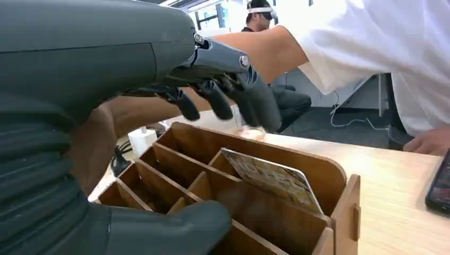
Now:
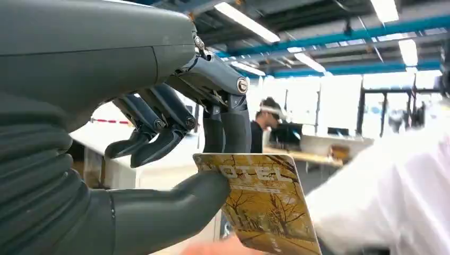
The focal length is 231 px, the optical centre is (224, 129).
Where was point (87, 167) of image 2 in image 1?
hidden
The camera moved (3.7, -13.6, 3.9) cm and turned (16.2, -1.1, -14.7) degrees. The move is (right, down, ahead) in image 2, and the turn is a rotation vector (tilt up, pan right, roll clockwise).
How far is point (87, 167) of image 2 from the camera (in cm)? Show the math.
Same point in image 1: hidden, so can't triangulate
Depth by eye ≈ 93.4 cm
